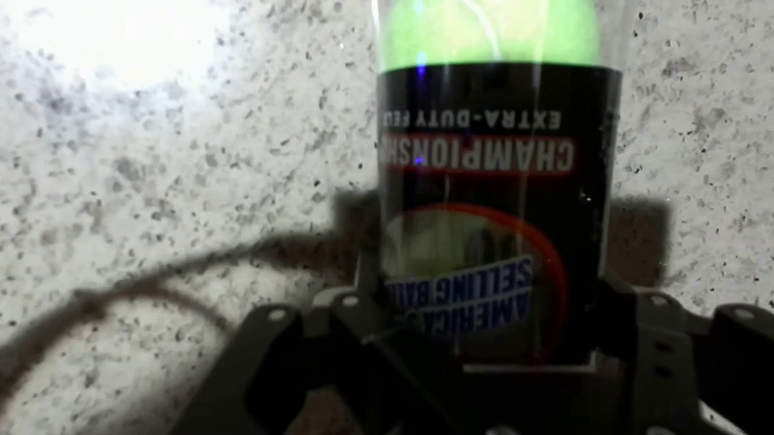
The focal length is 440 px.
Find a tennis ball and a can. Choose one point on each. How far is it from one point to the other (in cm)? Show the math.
Tennis ball: at (439, 32), depth: about 11.3 cm
Can: at (498, 88), depth: about 11.1 cm
Gap in the image plane: about 2.1 cm
Depth gap = 11.3 - 11.1 = 0.2 cm
Distance = sqrt(gap in the image plane^2 + depth gap^2) = sqrt(2.1^2 + 0.2^2) = 2.1 cm
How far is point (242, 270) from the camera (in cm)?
17.3
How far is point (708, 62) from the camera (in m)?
0.21
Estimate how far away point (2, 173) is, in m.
0.15
